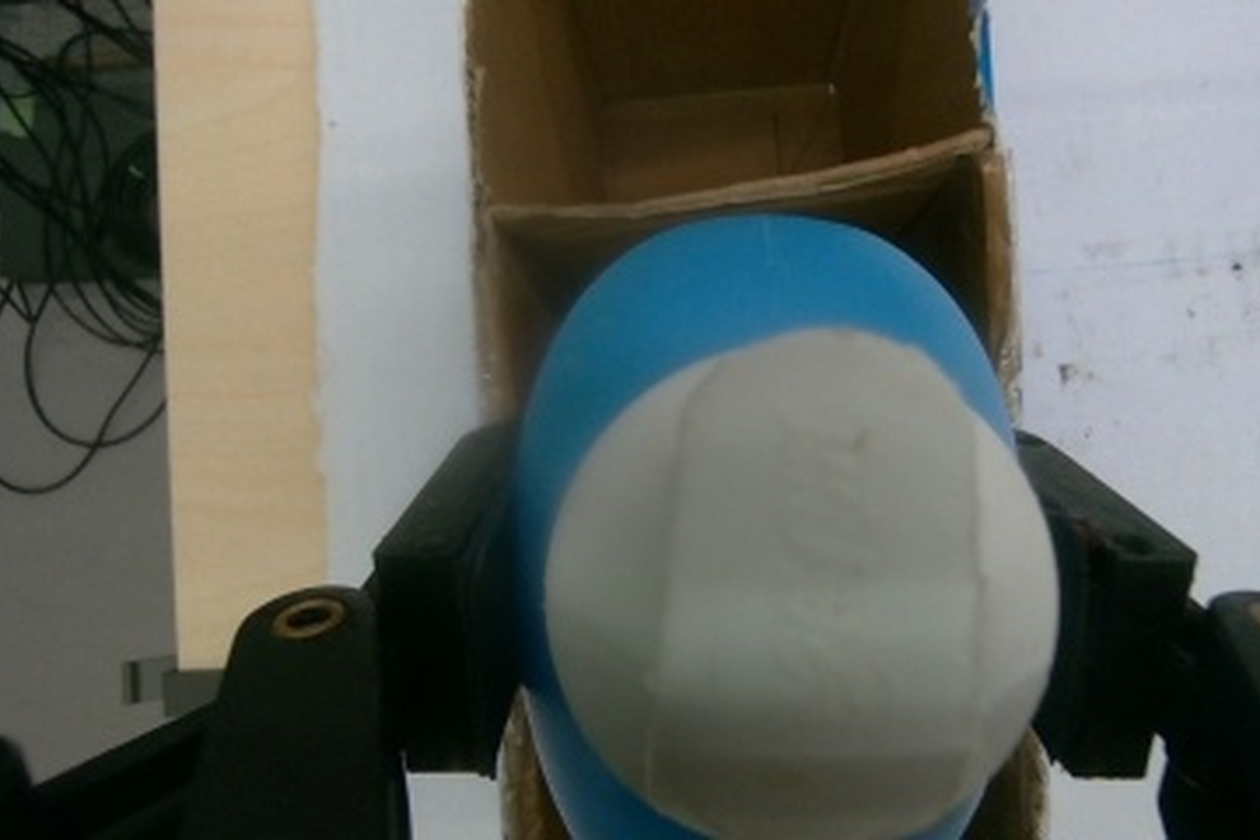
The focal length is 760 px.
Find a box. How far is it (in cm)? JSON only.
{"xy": [670, 113], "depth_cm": 30.6}
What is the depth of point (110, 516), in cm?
112.5
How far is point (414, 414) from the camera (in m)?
0.318
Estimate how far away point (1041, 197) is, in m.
0.296
